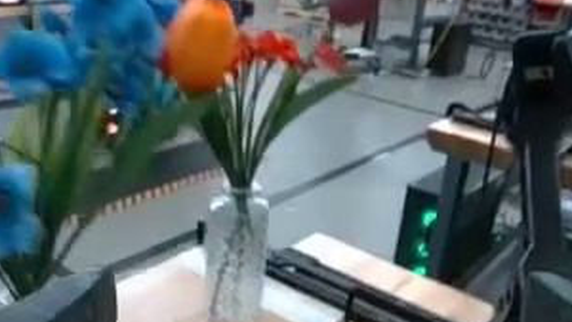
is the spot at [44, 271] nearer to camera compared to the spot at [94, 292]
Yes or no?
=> No.
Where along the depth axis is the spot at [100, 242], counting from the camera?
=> 2.66 m.
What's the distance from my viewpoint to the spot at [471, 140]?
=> 1.76 m.
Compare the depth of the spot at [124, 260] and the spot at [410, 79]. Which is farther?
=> The spot at [410, 79].
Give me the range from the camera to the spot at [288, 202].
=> 3.23 m.
